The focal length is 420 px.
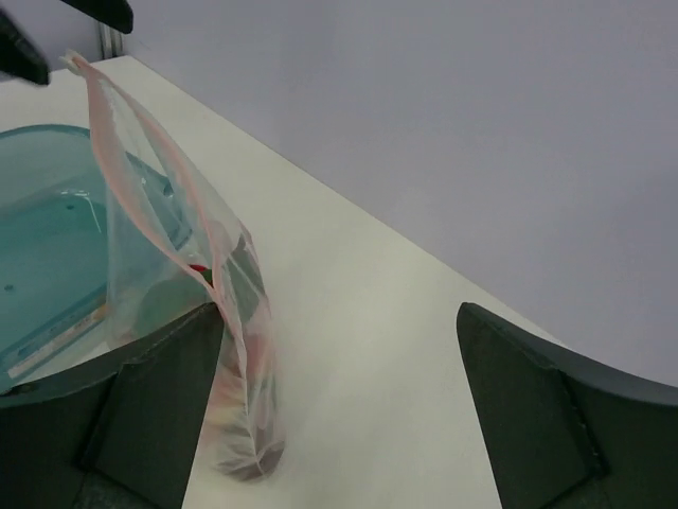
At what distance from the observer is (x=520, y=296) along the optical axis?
63.4 centimetres

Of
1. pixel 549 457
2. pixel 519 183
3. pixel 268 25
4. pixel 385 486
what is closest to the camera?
pixel 549 457

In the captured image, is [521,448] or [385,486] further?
[385,486]

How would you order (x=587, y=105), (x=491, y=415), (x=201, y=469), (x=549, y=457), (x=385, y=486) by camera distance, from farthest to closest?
(x=587, y=105) > (x=385, y=486) > (x=201, y=469) > (x=491, y=415) > (x=549, y=457)

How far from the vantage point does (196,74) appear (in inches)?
28.92

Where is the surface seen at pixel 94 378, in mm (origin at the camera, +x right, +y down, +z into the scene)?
(-50, 24, 82)

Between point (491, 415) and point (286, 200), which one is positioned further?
point (286, 200)

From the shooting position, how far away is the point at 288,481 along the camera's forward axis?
398 mm

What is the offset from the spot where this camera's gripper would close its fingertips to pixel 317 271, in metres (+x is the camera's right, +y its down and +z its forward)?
(-0.035, -0.001, 0.432)

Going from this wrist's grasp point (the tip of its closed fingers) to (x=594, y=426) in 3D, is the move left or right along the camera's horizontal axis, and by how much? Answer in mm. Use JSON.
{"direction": "right", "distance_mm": 44}

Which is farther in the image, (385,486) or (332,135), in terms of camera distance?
(332,135)

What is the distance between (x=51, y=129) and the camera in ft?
1.647

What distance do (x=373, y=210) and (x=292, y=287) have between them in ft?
0.715

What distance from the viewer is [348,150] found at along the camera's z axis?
2.147ft

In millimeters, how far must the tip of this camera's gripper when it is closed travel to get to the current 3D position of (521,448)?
72

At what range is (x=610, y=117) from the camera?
17.76 inches

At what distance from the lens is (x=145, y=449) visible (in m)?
0.092

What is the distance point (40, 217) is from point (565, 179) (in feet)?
2.132

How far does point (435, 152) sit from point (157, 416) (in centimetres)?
54.5

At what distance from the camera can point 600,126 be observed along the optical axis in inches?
18.17

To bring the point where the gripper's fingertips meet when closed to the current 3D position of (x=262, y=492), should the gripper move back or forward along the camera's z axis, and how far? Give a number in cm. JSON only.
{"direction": "forward", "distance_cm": 23.6}

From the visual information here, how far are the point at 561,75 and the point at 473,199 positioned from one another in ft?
0.620

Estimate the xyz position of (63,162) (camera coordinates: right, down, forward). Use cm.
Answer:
(-35.8, -12.3, 52.3)

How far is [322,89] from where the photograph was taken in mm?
618

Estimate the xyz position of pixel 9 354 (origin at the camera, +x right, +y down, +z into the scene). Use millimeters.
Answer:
(-267, 76, 328)

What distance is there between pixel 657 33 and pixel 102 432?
0.535 meters

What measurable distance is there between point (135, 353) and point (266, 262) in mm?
473
